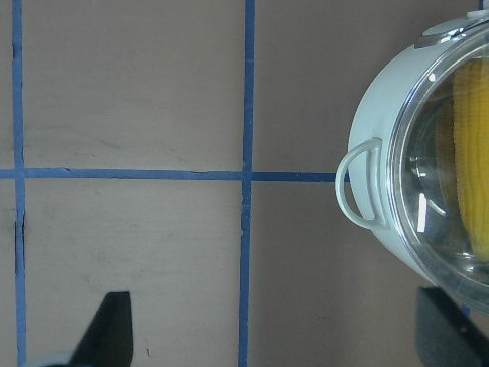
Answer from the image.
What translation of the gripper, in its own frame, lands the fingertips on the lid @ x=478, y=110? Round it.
You'd move 0.20 meters to the right, 0.05 meters up and 0.24 meters forward.
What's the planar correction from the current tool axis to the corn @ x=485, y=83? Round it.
To center the corn @ x=485, y=83 on the tool axis, the gripper moves 0.20 meters to the right and 0.07 meters up.
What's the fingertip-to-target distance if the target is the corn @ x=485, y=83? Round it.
Around 0.32 meters, I'd say.
